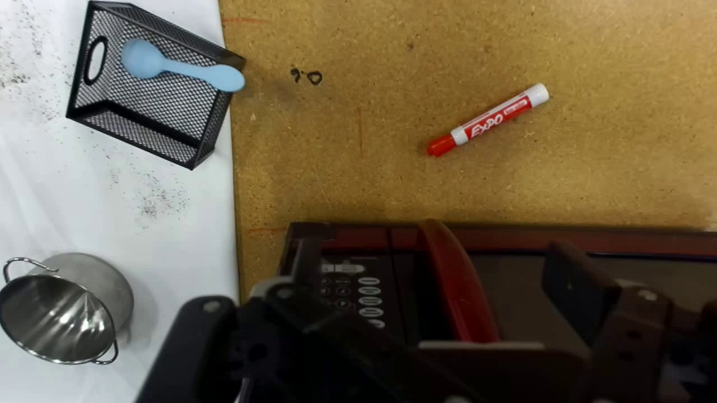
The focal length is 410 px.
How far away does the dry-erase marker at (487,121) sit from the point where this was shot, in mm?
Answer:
Close to 389 millimetres.
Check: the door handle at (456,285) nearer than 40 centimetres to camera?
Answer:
Yes
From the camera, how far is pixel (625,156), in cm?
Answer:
Roughly 42.0 centimetres from the viewpoint.
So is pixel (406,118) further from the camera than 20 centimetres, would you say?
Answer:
Yes
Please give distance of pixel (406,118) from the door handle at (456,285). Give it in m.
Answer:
It's about 0.196 metres.
